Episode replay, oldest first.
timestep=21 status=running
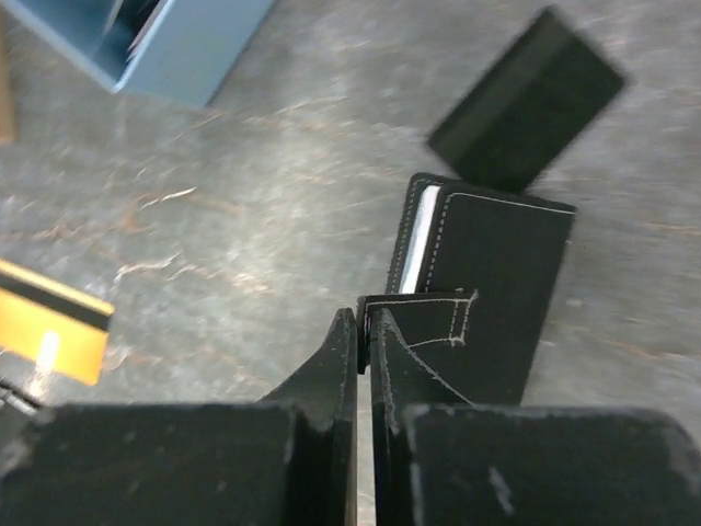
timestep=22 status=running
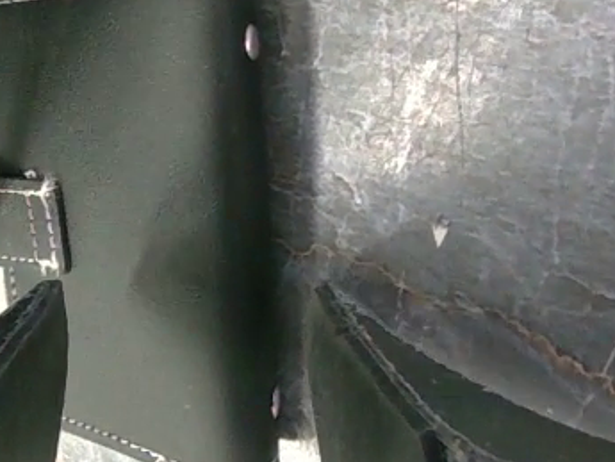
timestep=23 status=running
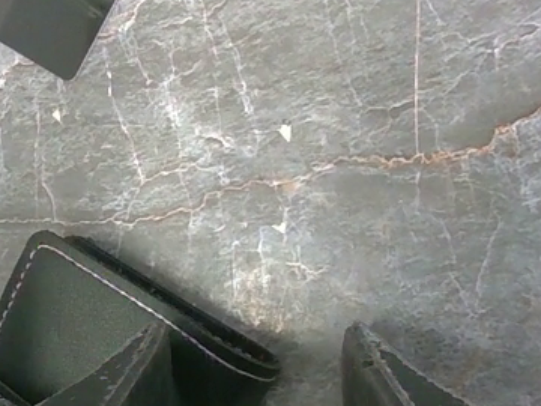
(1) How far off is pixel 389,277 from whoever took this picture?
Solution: 6.0 inches
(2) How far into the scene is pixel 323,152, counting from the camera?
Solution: 6.4 inches
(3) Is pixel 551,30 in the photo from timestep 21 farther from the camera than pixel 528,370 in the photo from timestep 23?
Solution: Yes
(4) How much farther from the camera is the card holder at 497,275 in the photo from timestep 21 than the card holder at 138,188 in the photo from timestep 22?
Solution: 2.0 inches
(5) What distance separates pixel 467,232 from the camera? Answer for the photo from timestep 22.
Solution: 5.4 inches
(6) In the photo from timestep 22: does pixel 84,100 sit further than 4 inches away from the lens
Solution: Yes
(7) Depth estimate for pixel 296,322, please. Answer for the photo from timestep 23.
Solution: 6.2 inches
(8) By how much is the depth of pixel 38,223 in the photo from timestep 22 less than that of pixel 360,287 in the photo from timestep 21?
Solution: 3.3 inches
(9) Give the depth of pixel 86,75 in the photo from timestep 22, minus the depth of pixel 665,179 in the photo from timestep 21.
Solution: -2.5 inches
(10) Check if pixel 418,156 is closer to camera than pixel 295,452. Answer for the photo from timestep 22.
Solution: Yes
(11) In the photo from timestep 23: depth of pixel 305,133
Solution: 6.5 inches
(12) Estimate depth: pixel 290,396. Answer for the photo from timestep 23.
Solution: 6.1 inches
